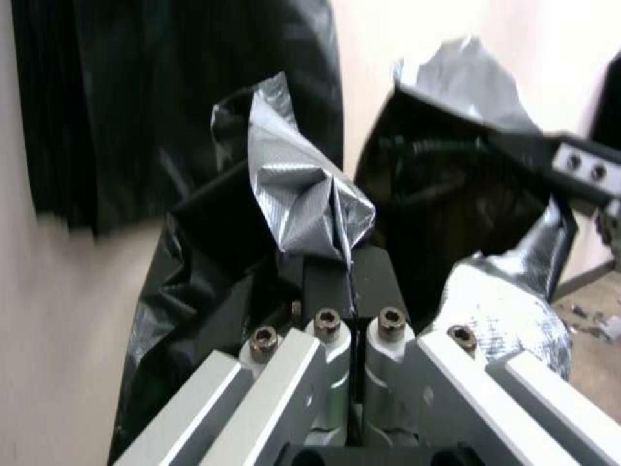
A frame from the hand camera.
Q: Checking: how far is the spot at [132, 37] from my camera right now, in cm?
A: 28.9
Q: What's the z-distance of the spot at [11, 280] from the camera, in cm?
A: 32.8
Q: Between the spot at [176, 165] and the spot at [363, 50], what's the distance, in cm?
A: 30.6
